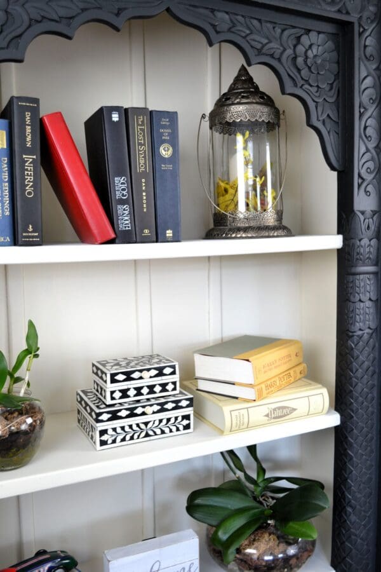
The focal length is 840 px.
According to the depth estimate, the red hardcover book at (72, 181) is 1.38m from the camera.
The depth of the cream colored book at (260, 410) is 1.55m.
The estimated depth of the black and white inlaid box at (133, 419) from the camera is 1.48m.
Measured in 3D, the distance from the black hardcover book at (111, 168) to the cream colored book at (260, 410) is 0.52m.
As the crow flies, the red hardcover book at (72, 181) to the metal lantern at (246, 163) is 0.37m.
